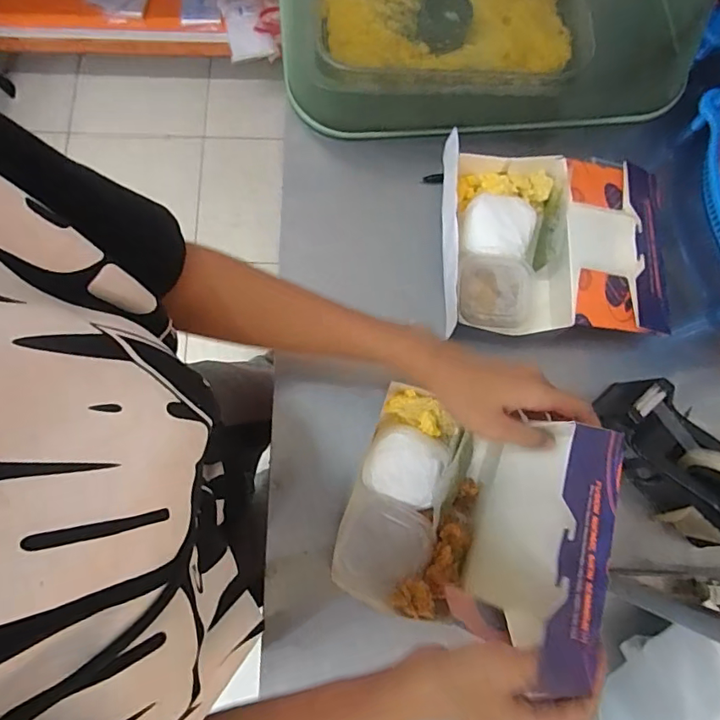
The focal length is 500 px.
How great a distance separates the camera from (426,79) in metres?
0.520

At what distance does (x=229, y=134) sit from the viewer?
4.720 feet

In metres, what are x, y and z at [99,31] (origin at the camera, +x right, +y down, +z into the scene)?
(-0.660, -0.832, 1.276)

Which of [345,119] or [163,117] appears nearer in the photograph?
[345,119]

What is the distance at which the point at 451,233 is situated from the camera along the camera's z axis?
1.610 feet

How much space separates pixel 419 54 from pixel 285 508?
493 mm

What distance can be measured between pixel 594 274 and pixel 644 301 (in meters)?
0.062

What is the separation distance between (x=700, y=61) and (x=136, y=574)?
750mm

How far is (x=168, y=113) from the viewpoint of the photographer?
1.441m

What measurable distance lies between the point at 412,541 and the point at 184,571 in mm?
234

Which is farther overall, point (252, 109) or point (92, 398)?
point (252, 109)

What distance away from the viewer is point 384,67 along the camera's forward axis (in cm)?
51.1

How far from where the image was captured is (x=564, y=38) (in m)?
0.547

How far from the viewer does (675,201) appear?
630 mm

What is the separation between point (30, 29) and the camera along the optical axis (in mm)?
1261

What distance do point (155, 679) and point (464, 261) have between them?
42.0 cm

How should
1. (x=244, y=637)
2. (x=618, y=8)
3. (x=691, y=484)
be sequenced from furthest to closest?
(x=618, y=8), (x=691, y=484), (x=244, y=637)

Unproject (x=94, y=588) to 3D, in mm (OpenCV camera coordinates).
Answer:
(-106, 91, 200)

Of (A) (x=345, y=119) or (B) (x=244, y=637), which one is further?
(A) (x=345, y=119)

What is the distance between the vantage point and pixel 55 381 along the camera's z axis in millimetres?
206

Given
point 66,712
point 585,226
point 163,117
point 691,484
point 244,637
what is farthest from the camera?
point 163,117

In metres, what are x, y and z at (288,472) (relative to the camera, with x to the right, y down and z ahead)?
(-0.070, 0.110, 0.493)

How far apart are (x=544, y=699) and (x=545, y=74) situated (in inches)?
21.77
